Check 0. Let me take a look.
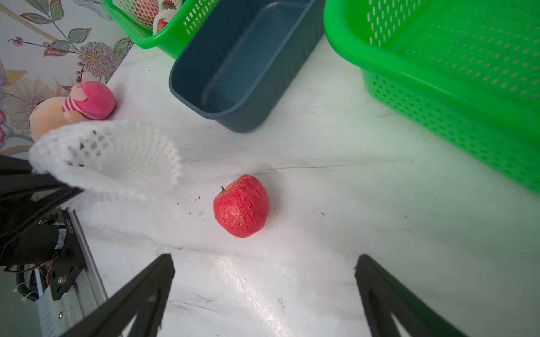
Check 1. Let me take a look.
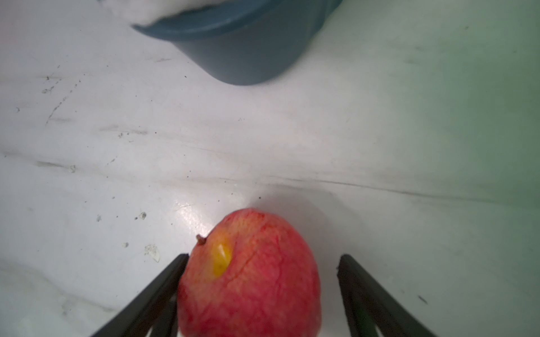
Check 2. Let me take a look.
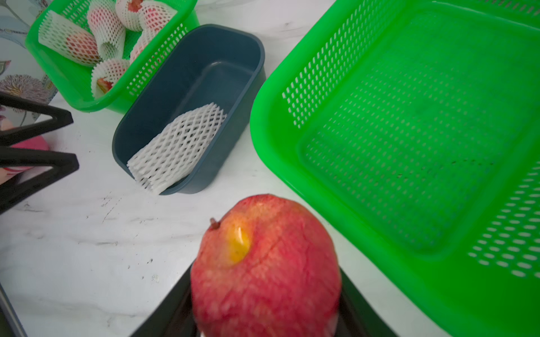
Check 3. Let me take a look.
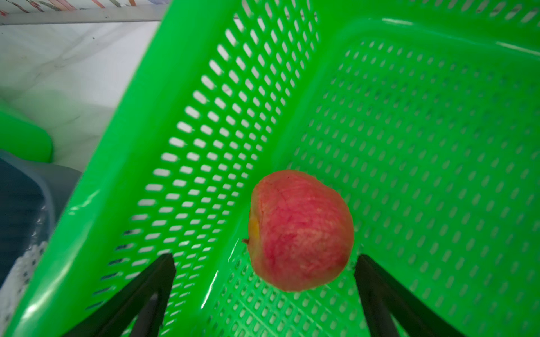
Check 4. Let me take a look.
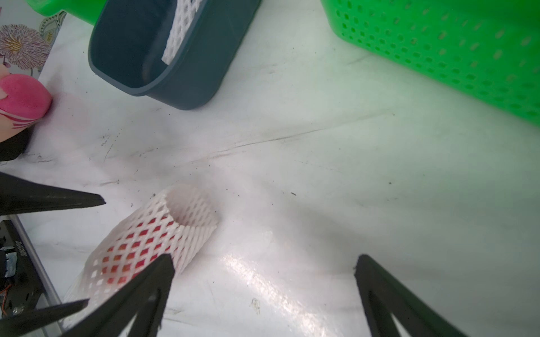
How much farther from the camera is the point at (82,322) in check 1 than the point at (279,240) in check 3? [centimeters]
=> 5.5 cm
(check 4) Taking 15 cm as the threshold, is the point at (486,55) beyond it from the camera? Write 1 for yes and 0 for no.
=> 0
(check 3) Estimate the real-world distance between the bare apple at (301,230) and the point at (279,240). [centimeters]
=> approximately 1.0 cm
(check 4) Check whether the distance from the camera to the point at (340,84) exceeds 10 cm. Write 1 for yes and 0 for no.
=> 1
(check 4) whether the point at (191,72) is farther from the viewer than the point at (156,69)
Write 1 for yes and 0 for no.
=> 0
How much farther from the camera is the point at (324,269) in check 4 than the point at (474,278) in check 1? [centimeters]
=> 5.3 cm
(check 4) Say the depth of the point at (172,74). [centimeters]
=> approximately 16.0 cm
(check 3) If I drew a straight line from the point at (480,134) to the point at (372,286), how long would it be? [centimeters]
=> approximately 10.7 cm
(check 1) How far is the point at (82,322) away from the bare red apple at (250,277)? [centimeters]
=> approximately 16.2 cm
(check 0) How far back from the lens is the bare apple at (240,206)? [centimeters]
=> approximately 17.9 cm
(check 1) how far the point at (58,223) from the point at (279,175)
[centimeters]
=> approximately 17.7 cm
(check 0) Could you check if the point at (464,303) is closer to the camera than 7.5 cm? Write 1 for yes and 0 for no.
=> 0
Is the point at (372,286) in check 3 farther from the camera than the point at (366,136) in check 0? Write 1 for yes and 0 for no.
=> 0
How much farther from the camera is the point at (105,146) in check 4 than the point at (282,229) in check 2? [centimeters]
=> 22.0 cm
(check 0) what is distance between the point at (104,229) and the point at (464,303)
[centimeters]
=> approximately 47.5 cm
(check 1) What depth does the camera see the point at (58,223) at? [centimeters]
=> approximately 14.7 cm
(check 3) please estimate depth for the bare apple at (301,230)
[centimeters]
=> approximately 7.8 cm
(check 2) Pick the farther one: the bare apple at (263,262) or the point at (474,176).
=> the point at (474,176)
